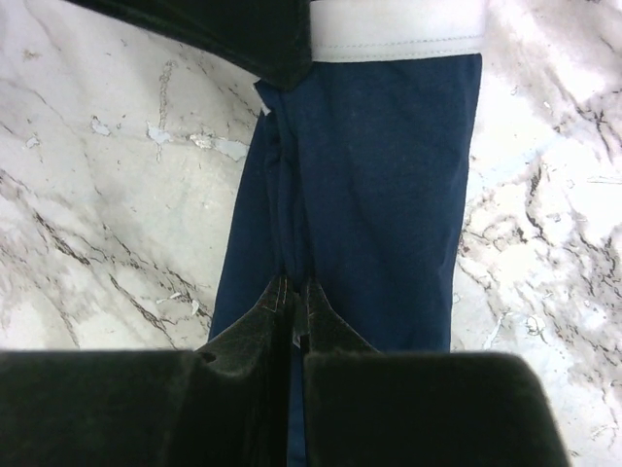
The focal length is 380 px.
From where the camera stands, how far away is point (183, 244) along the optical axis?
0.160 meters

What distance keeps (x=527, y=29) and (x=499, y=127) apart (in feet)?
0.112

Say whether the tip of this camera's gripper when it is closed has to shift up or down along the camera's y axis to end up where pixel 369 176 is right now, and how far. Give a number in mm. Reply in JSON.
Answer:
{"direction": "up", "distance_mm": 39}

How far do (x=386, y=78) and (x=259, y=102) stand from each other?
0.171 feet

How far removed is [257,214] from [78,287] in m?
0.092

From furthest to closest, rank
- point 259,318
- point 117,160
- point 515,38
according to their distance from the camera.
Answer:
point 117,160 → point 515,38 → point 259,318

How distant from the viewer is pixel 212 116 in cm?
14.8

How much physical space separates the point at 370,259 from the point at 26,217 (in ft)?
0.485

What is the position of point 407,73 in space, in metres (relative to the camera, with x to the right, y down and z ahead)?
(0.029, -0.050, 0.116)

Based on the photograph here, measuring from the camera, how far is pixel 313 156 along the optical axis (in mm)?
127

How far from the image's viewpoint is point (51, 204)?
16.0cm

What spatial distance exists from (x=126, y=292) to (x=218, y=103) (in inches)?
3.56

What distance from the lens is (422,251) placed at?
12.9 cm

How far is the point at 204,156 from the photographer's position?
15.1 cm

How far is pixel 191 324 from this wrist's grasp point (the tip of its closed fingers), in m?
0.055

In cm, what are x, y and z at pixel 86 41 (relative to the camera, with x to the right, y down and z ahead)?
(-8.8, -7.5, 14.5)

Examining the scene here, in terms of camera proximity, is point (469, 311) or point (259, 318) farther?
point (469, 311)

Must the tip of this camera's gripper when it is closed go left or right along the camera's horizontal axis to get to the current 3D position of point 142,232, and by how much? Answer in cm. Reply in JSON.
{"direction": "left", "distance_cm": 6.7}

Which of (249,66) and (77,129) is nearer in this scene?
(249,66)

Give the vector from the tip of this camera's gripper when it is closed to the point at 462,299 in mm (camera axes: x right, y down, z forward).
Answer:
(67, 6, 7)

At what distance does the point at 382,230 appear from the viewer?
128 mm

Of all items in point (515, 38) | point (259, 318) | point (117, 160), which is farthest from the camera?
point (117, 160)

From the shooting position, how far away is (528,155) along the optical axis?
0.466 ft

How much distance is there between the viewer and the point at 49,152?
0.511ft

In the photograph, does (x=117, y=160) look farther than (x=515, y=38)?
Yes

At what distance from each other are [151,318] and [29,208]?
0.229 ft

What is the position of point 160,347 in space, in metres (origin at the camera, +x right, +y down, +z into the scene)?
(-0.069, 0.050, 0.171)
